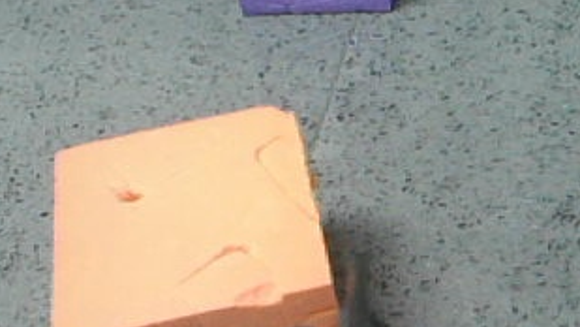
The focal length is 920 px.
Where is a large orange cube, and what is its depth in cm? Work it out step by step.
Location: (188, 241)
Edge pixels: (53, 311), (324, 254)
Span in the image = sqrt((324 - 53)^2 + (311 - 254)^2) = 277 px
Physical span ≈ 6.2 cm
Depth = focal length * physical span / span in the image = 920 * 6.2 / 277 = 20.6 cm
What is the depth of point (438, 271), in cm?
27.3
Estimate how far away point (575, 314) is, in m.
0.259
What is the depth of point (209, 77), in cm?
34.1
